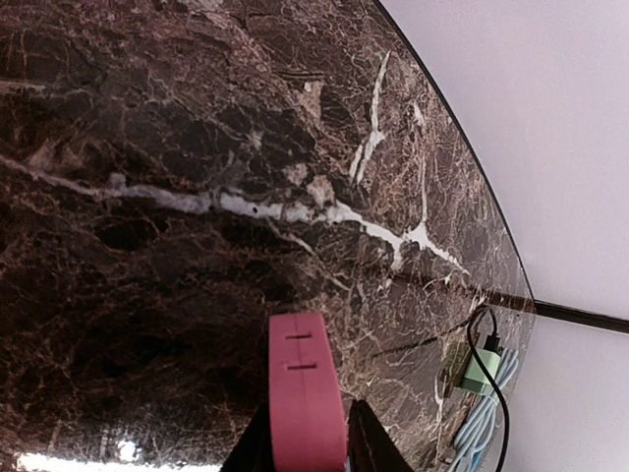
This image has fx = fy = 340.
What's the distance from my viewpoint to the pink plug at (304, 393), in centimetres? ~7.0 centimetres
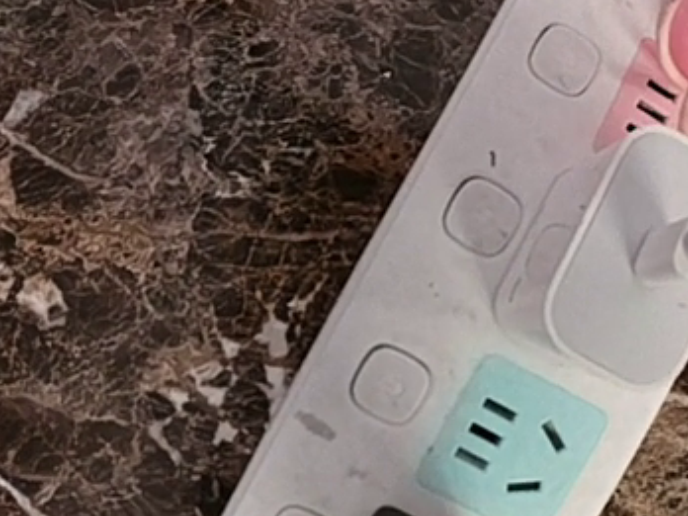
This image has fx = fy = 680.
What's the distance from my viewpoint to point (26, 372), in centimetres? ~17.8 centimetres
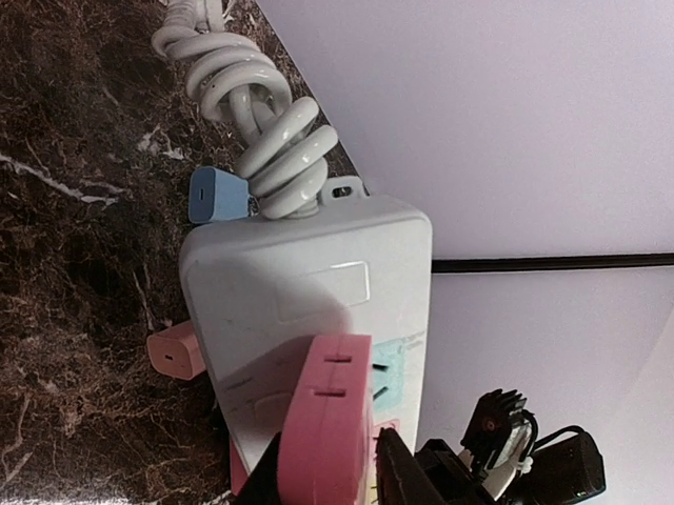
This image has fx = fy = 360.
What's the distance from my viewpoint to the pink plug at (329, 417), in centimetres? ~7.2 centimetres
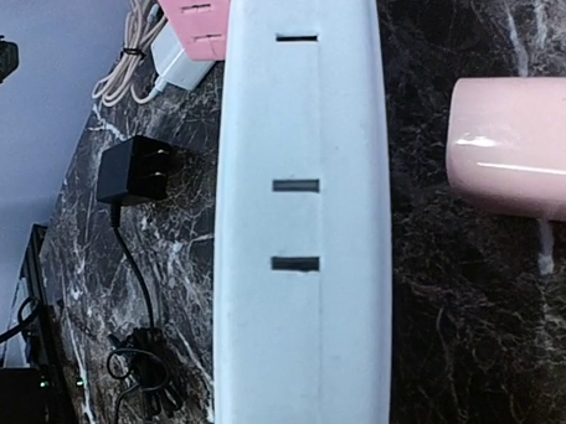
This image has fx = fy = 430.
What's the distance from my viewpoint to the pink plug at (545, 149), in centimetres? ~7.0 centimetres
